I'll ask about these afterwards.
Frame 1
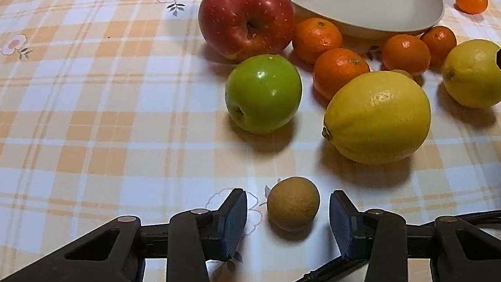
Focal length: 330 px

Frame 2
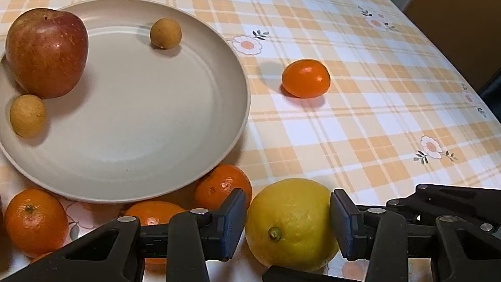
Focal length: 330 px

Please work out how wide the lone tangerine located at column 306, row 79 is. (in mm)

44 millimeters or so.

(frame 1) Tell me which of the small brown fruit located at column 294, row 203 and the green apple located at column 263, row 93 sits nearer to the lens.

It's the small brown fruit.

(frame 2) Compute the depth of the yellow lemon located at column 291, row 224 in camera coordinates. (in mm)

It's about 139 millimeters away.

